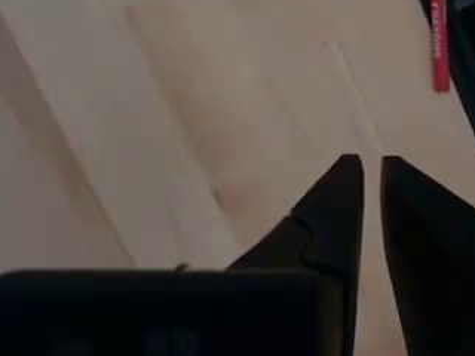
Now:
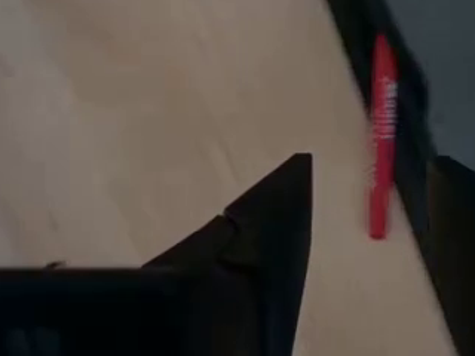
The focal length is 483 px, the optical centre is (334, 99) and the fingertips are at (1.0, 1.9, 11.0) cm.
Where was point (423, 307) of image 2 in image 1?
[471, 141]
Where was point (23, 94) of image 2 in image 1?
[188, 2]
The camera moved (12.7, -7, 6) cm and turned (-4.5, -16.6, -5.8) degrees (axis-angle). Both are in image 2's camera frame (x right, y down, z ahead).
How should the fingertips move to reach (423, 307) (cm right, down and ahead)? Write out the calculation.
Same point in image 1: (471, 141)
Lens distortion: small
With the camera's turn undone = (471, 141) rotated by (4.5, 16.6, 5.8) degrees = (635, 129)
Shift in x = 635 - 423 = 212 px
Pixels from centre = 635 - 334 = 301 px
Depth = (focal length * move right - pixels from centre * move ahead) / shift = (483 * 12.7 - 301 * 6) / 212 = (6134.1 - 1806) / 212 = 4328.1 / 212 = 20.4 cm
Right of the camera = (x - centre x) * depth / focal length = (423 - 334) * 20.4 / 483 = 3.8 cm
Down from the camera = (y - centre y) * depth / focal length = (307 - 99) * 20.4 / 483 = 8.8 cm
From the fingertips = (right, down, depth) - fingertips = (3.8, 8.8, 20.4) - (1.0, 1.9, 11.0) = (2.8, 6.9, 9.4) cm
Between the fingers? no
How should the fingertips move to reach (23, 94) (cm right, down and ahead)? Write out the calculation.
Same point in image 1: (188, 2)
Lens distortion: small
With the camera's turn undone = (188, 2) rotated by (4.5, 16.6, 5.8) degrees = (343, -41)
Shift in x = 343 - 23 = 320 px
Pixels from centre = 343 - 334 = 9 px
Depth = (focal length * move right - pixels from centre * move ahead) / shift = (483 * 12.7 - 9 * 6) / 320 = (6134.1 - 54) / 320 = 6080.1 / 320 = 19.0 cm
Right of the camera ~ -12.4 cm
Down from the camera ~ -0.2 cm
From the fingertips = (right, down, depth) - fingertips = (-12.4, -0.2, 19.0) - (1.0, 1.9, 11.0) = (-13.4, -2.1, 8.0) cm
Between the fingers? no
